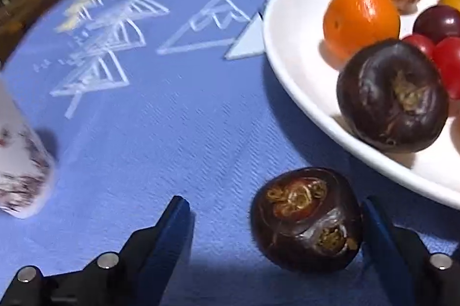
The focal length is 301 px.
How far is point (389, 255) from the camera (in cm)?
8.1
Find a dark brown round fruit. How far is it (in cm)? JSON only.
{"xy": [308, 227], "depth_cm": 9.9}
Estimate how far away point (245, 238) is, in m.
0.123
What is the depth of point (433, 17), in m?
0.154
